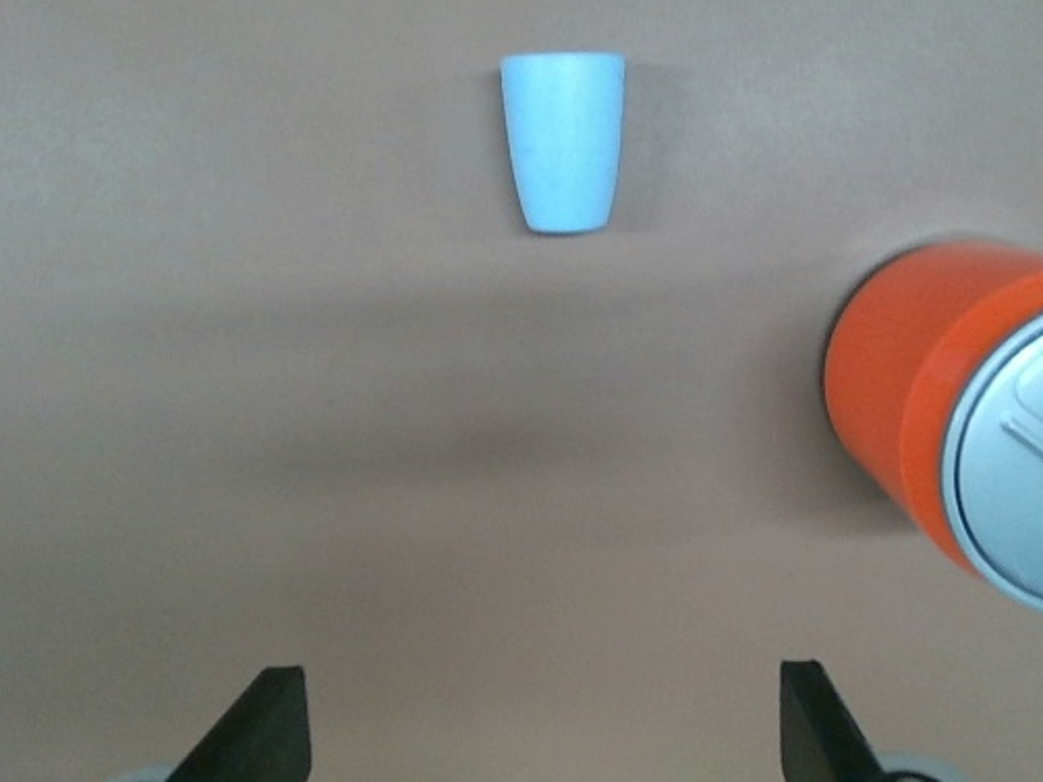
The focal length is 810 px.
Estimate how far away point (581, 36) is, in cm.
53.7
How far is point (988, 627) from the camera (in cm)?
62.7
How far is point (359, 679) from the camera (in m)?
0.658
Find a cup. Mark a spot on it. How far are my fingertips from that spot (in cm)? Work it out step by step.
Where the fingertips would meet: at (545, 675), depth ≈ 16.4 cm
Cup: at (562, 98), depth ≈ 47.4 cm
Forward = object depth − fingertip depth = 47.4 − 16.4 = 31.0 cm
Right of the fingertips ≈ -1.0 cm
Down from the fingertips ≈ -22.8 cm
Straight-line distance = √(forward² + right² + down²) = √(31.0² + (-1.0)² + (-22.8)²) = 38.5 cm
